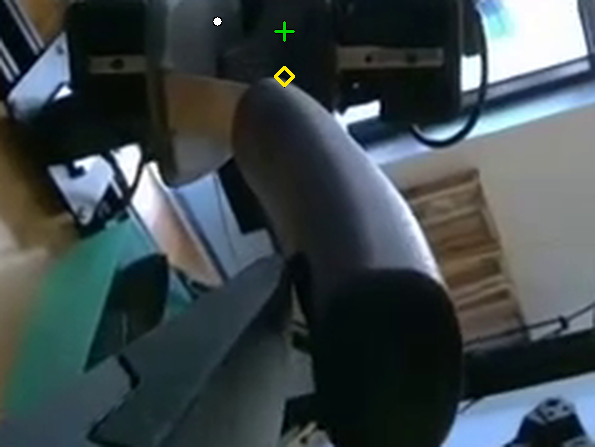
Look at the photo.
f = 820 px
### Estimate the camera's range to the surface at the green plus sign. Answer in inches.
15.4

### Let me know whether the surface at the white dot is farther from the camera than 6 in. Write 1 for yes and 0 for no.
1

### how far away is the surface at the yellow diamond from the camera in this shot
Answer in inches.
15.0

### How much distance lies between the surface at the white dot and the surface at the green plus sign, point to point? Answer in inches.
3.7

